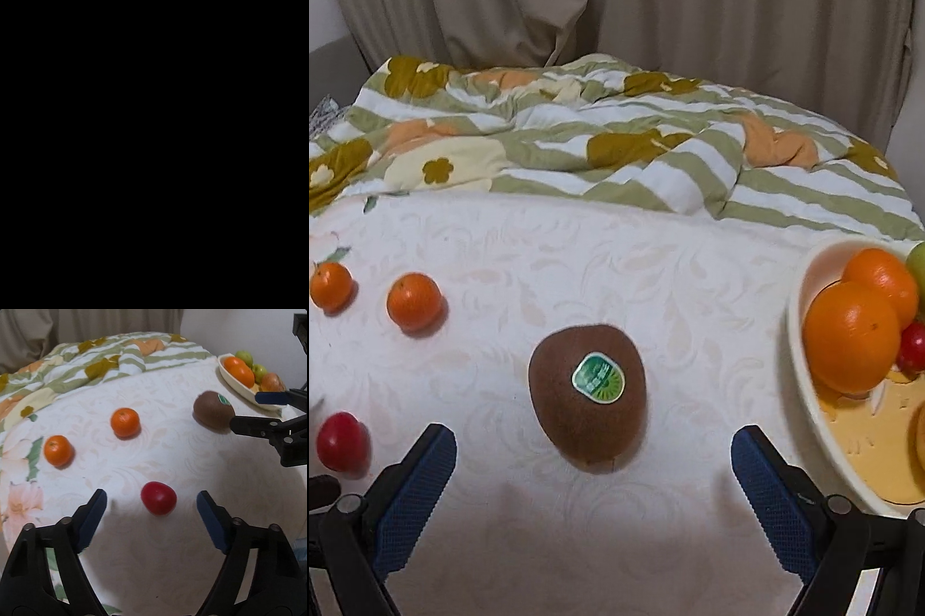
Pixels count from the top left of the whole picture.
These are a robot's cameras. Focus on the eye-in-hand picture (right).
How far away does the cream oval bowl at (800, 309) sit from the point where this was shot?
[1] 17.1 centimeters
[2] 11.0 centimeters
1
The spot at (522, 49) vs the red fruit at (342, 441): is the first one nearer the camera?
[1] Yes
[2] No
2
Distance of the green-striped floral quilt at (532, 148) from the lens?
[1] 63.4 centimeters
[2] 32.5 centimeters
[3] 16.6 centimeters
1
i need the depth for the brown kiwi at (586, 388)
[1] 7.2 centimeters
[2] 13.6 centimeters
2
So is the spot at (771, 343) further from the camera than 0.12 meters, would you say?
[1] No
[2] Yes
2
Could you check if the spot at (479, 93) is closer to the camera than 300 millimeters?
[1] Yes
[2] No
2
